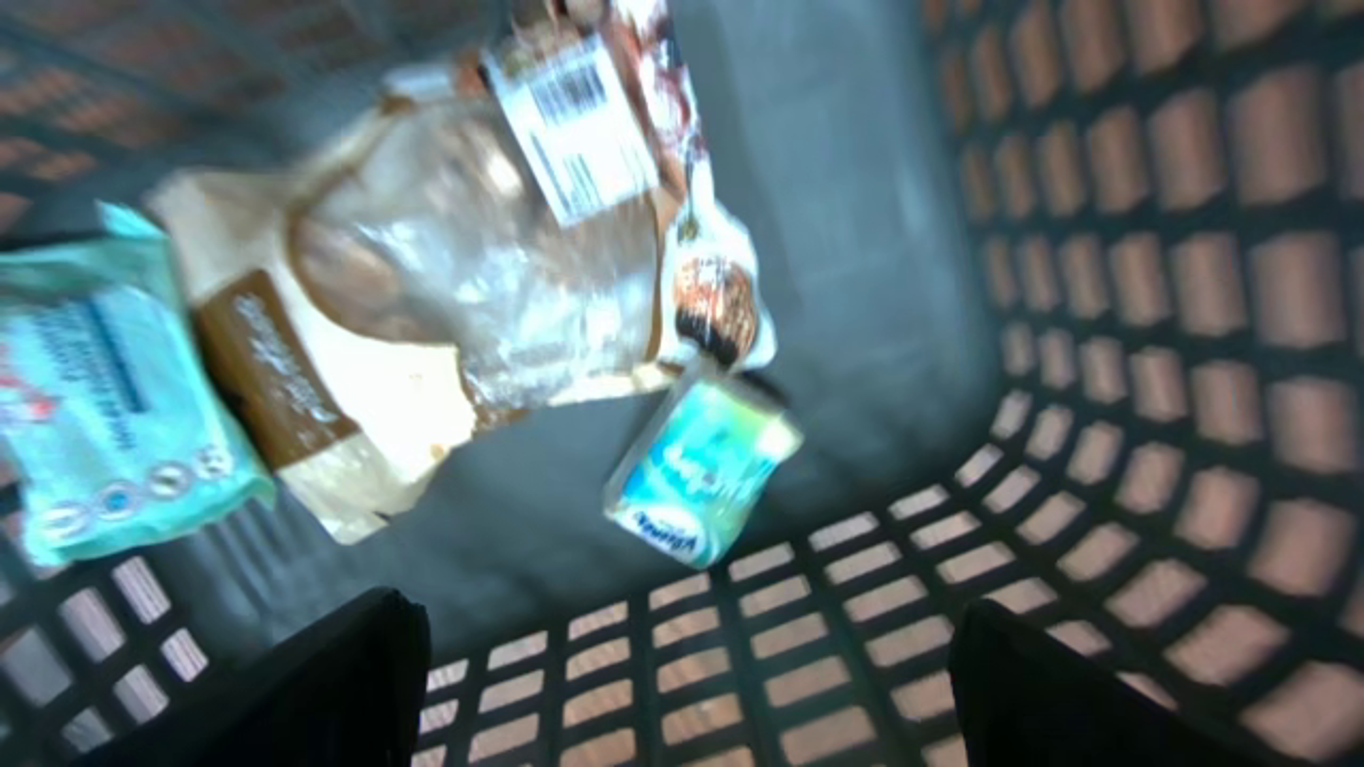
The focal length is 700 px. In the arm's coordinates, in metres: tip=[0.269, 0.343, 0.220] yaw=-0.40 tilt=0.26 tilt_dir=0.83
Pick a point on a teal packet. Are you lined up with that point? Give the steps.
Teal packet: at (124, 439)
Spot straight below the gripper: (642, 372)
Error right in the picture ≈ -0.177 m
Error up in the picture ≈ -0.017 m
Picture right, in the arm's axes = (cos(yaw), sin(yaw)) = (cos(-0.40), sin(-0.40)) = (0.921, -0.389)
Picture up, in the arm's axes = (-sin(yaw), cos(yaw)) = (0.389, 0.921)
Move = error right · picture right + error up · picture up = -0.177 · (0.921, -0.389) + (-0.017) · (0.389, 0.921) = (-0.170, 0.053) m
New position = tip + move = (0.269, 0.343) + (-0.170, 0.053) = (0.099, 0.396) m
Distance to move = √((-0.170)² + 0.053²) = 0.178 m
Lined up (within 0.02 m)? 0.178 ≥ 0.02, so no
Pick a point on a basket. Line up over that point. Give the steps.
Basket: at (1038, 182)
Spot straight below the gripper: (642, 372)
Error right in the picture ≈ 0.126 m
Error up in the picture ≈ 0.072 m
Picture right, in the arm's axes = (cos(yaw), sin(yaw)) = (cos(-0.40), sin(-0.40)) = (0.921, -0.389)
Picture up, in the arm's axes = (-sin(yaw), cos(yaw)) = (0.389, 0.921)
Move = error right · picture right + error up · picture up = 0.126 · (0.921, -0.389) + 0.072 · (0.389, 0.921) = (0.144, 0.017) m
New position = tip + move = (0.269, 0.343) + (0.144, 0.017) = (0.413, 0.360) m
Distance to move = √(0.144² + 0.017²) = 0.145 m
Lined up before moving (within 0.02 m)? 0.145 ≥ 0.02, so no
